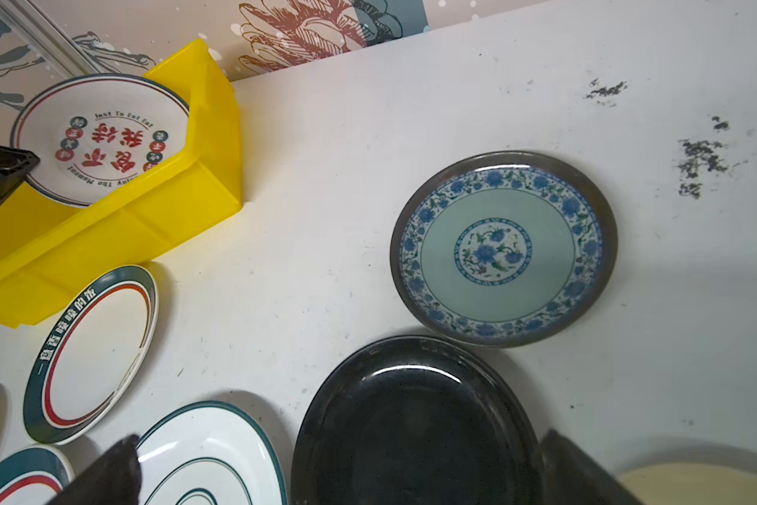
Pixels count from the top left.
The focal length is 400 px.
> In which direction, left or right, would the yellow rectangular plastic bin at pixel <43, 248> travel across the frame if it were brought toward the middle?
Right.
> Is the pixel column number of the yellow rectangular plastic bin at pixel <43, 248> higher than that of the image's centre column?
No.
